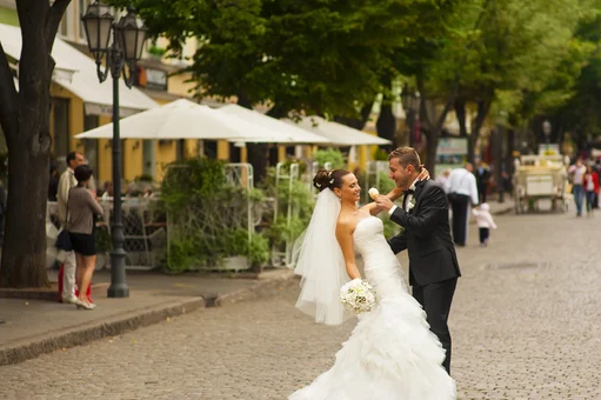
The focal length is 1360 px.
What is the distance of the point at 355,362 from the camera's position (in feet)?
28.5

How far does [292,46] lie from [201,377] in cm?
1620

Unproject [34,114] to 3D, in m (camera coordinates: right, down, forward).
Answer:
(-3.17, -1.02, 16.33)

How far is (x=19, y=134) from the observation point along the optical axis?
16.4 meters

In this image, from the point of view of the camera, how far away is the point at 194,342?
12987 mm

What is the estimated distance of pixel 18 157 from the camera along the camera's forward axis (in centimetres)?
1639

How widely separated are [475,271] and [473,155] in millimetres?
30549

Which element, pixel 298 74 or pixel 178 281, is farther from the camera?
pixel 298 74

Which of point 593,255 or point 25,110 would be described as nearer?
point 25,110

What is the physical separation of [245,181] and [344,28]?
216 inches

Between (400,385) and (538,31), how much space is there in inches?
1541

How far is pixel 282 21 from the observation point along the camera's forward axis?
2593 centimetres

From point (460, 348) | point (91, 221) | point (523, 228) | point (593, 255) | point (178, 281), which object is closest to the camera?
point (460, 348)

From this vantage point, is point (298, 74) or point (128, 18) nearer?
point (128, 18)

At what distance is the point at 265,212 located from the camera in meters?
21.5

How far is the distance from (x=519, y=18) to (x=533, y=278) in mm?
26797

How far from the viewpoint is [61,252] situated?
20.9 meters

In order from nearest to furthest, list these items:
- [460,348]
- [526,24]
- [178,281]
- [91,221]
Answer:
[460,348], [91,221], [178,281], [526,24]

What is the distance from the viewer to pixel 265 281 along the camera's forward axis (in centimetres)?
1944

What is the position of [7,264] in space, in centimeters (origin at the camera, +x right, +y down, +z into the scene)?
(-352, 77, 1643)

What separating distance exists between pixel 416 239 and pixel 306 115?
818 inches

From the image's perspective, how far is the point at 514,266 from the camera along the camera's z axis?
2246cm

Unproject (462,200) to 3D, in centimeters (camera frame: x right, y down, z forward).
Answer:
(340, 1, 2852)
